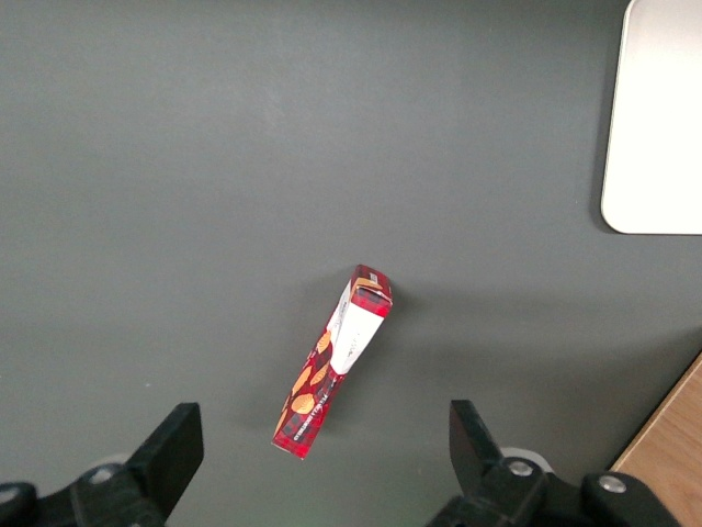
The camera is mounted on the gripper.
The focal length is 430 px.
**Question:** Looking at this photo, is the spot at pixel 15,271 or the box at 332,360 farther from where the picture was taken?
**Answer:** The spot at pixel 15,271

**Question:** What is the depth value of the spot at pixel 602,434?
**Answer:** 564 millimeters

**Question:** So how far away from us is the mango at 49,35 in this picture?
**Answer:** No mango visible

